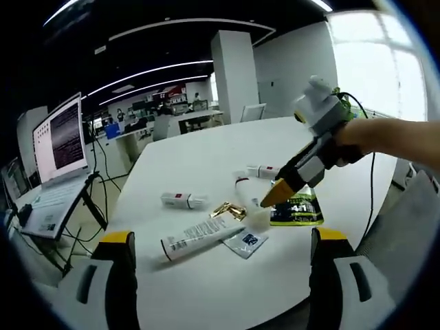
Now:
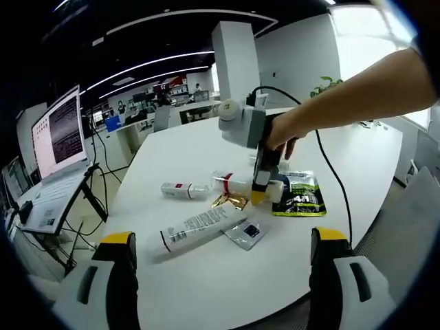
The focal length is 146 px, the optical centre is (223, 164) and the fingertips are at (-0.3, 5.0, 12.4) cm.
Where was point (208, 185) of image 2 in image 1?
[207, 195]
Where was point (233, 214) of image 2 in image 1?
[232, 224]
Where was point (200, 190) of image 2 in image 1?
[199, 200]
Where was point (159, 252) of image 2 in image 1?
[160, 260]
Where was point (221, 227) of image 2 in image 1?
[220, 237]
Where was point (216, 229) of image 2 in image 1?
[215, 238]
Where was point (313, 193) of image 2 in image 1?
[310, 202]
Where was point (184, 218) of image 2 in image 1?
[184, 228]
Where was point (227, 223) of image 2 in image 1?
[226, 232]
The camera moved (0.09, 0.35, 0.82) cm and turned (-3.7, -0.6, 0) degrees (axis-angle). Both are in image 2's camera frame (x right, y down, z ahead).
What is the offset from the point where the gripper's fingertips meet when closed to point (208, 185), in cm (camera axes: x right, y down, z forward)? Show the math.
Match in image 1: (207, 195)
Lens distortion: small
With the camera's turn undone = (207, 195) rotated by (3.7, 0.6, 0) degrees = (209, 185)
Shift in x = 209 - 208 = 1 px, too small to triangulate
Depth by eye ≈ 37.7 cm
Right of the camera = (x - centre x) * depth / focal length = (208 - 223) * 37.7 / 146 = -3.9 cm
Down from the camera = (y - centre y) * depth / focal length = (185 - 164) * 37.7 / 146 = 5.4 cm
From the fingertips = (right, down, depth) - fingertips = (-3.9, 5.4, 37.7) - (-0.3, 5.0, 12.4) = (-3.6, 0.4, 25.3) cm
Would closing now pinch that exact spot? no
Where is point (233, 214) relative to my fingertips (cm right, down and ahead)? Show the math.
Match in image 1: (232, 224)
Lens distortion: small
With the camera's turn undone = (232, 224) rotated by (3.7, 0.6, 0) degrees = (233, 213)
Shift in y = 213 - 214 = -1 px, too small to triangulate
Depth by eye ≈ 26.5 cm
Right of the camera ≈ 1.9 cm
Down from the camera ≈ 9.6 cm
From the fingertips = (right, down, depth) - fingertips = (1.9, 9.6, 26.5) - (-0.3, 5.0, 12.4) = (2.2, 4.6, 14.1) cm
Would closing now pinch that exact spot? no
